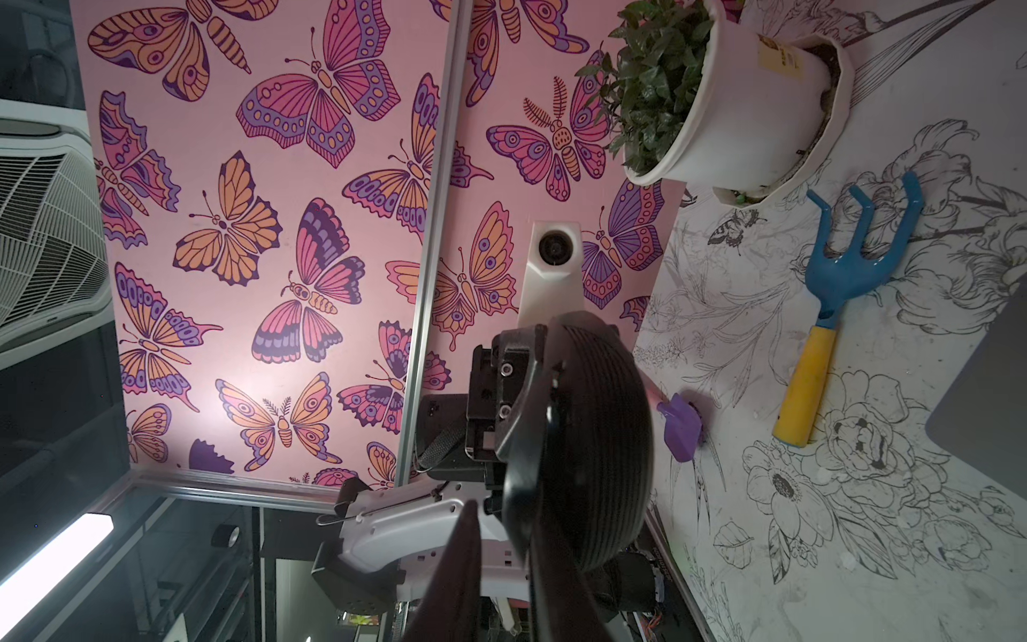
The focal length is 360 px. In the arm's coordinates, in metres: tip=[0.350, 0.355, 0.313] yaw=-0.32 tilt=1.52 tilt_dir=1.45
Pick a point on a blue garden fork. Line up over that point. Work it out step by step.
Blue garden fork: at (840, 279)
Where the gripper would land: (506, 520)
Offset right in the image ≈ -0.001 m
Offset up in the image ≈ 0.220 m
Image right, in the arm's axes = (cos(yaw), sin(yaw)) = (cos(-0.32), sin(-0.32)) = (0.949, -0.315)
Image up, in the arm's axes = (-sin(yaw), cos(yaw)) = (0.315, 0.949)
Move = offset right × image right + offset up × image up = -0.001 × (0.949, -0.315) + 0.220 × (0.315, 0.949) = (0.068, 0.209) m
Target = tip + move = (0.350, 0.355) + (0.068, 0.209) = (0.418, 0.564) m
Length of the move = √(0.068² + 0.209²) = 0.220 m
Already lined up (within 0.02 m)? 0.220 ≥ 0.02, so no
